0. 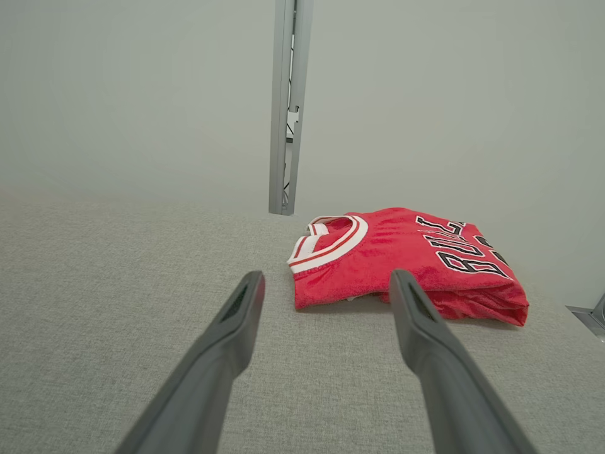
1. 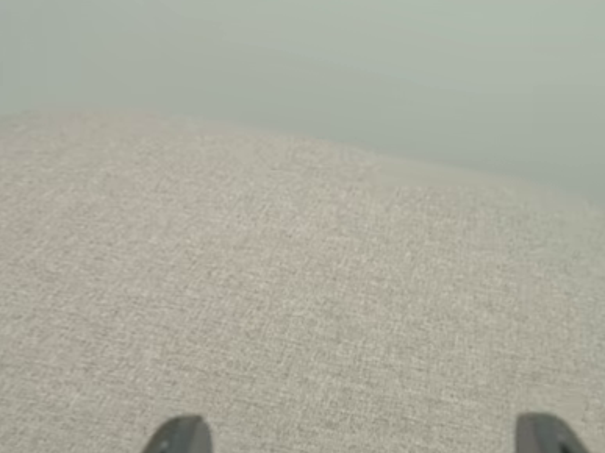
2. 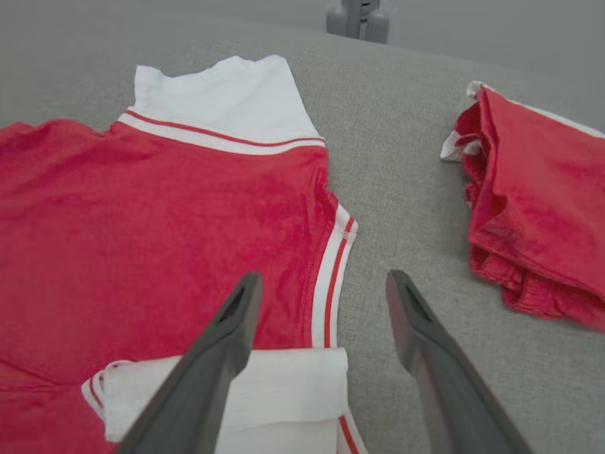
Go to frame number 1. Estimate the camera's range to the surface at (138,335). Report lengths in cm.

28.9 centimetres

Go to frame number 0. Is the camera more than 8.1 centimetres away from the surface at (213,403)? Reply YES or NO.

NO

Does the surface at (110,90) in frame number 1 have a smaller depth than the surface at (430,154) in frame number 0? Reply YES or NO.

NO

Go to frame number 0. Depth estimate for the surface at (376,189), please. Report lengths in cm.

79.9 centimetres

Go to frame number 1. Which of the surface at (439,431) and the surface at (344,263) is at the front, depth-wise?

the surface at (439,431)

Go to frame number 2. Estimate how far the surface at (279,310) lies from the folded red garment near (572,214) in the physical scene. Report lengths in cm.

17.9 centimetres

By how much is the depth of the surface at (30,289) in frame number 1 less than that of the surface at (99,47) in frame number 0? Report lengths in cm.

40.0 centimetres

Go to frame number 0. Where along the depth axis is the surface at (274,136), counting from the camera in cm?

76.6 centimetres

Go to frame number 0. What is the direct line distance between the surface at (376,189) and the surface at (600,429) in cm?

64.5 centimetres

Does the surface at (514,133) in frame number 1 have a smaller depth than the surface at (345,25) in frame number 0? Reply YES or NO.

NO

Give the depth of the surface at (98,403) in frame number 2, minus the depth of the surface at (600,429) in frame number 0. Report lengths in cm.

-3.9 centimetres

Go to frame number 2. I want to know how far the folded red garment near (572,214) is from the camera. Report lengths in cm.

16.6 centimetres

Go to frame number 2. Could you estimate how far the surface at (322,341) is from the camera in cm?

18.3 centimetres

